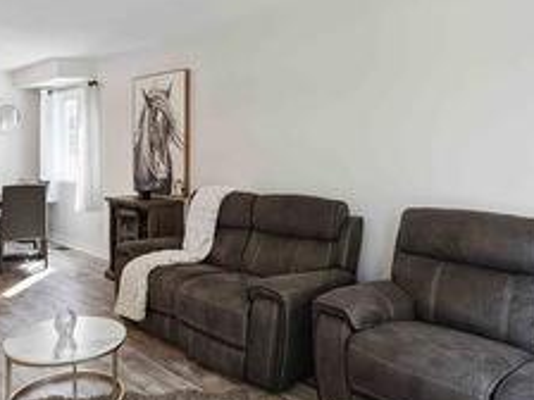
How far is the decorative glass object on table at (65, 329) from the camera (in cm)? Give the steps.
Edge pixels: (65, 308), (64, 356)
Actual span: about 24.3 cm
Apparent span = sqrt((65 - 64)^2 + (356 - 308)^2) = 48 px
Focal length: about 500 px
Distance = focal length * actual span / apparent span = 500 * 24.3 / 48 = 253.1 cm
